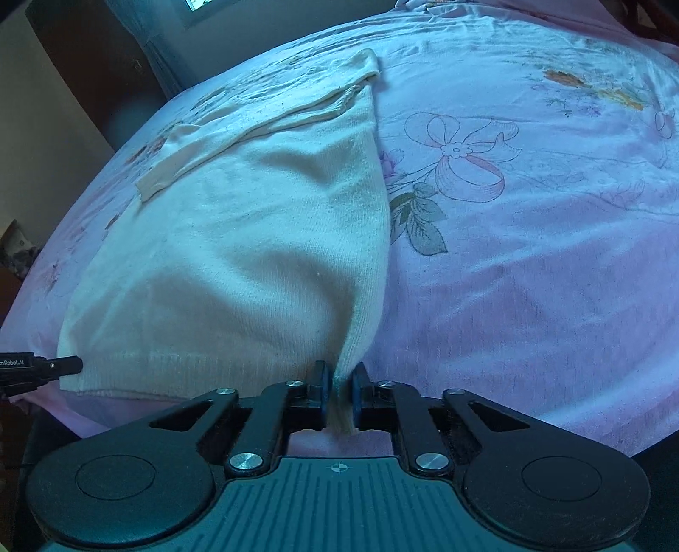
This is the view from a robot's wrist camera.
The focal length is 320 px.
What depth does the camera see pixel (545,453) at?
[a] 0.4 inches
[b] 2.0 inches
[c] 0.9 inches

b

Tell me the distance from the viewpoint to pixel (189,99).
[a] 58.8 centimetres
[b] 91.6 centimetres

b

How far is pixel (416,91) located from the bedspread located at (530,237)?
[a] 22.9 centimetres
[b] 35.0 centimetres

a

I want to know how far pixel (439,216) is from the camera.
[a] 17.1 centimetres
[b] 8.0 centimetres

a

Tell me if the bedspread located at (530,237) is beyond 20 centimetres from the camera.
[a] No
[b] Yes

a

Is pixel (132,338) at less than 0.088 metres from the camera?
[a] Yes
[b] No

b

